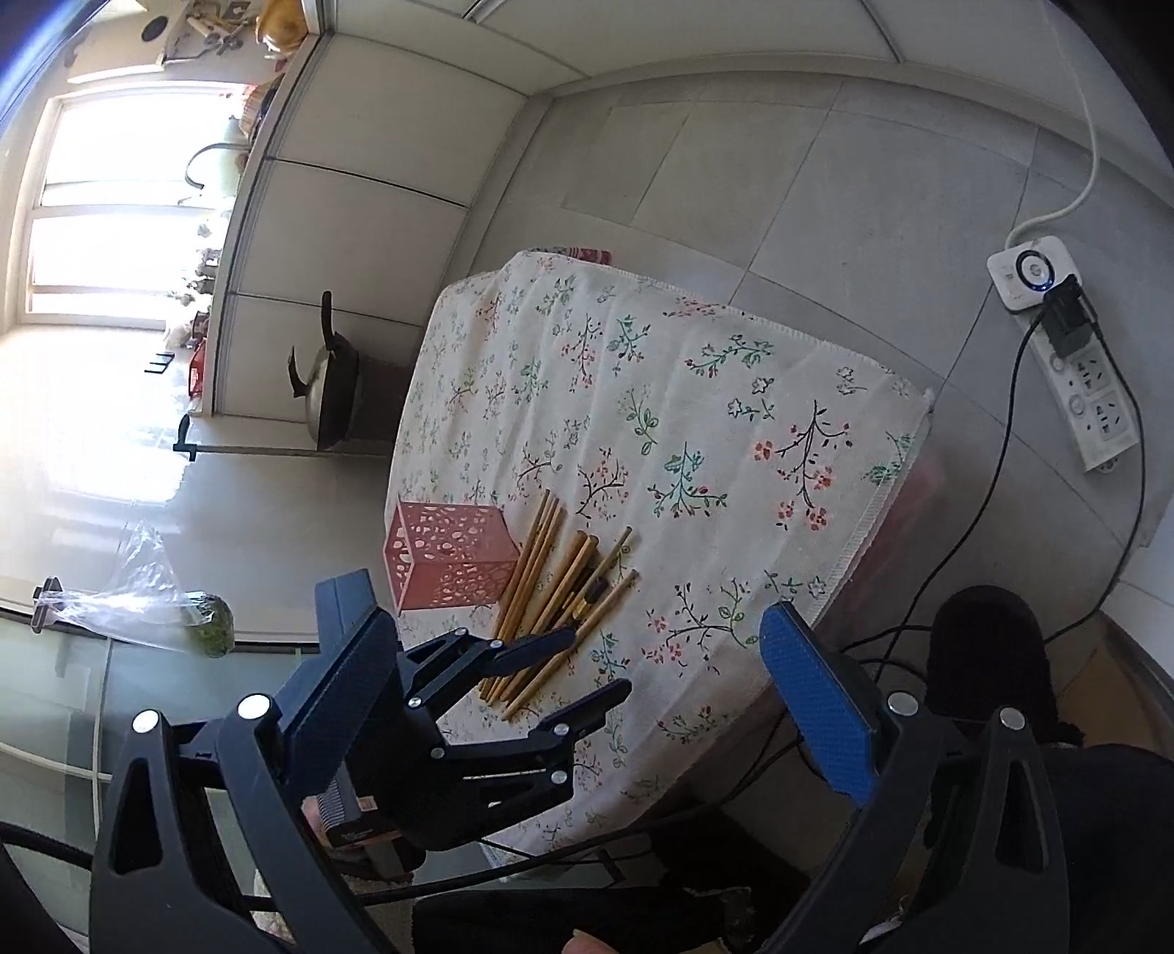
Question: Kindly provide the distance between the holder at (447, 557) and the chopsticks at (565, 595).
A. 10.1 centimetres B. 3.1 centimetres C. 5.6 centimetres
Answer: A.

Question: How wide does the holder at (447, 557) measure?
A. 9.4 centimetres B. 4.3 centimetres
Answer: A.

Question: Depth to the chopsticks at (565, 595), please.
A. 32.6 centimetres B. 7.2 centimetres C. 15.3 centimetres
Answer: A.

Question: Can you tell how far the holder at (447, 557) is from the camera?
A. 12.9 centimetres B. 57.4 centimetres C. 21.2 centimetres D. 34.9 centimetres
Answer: D.

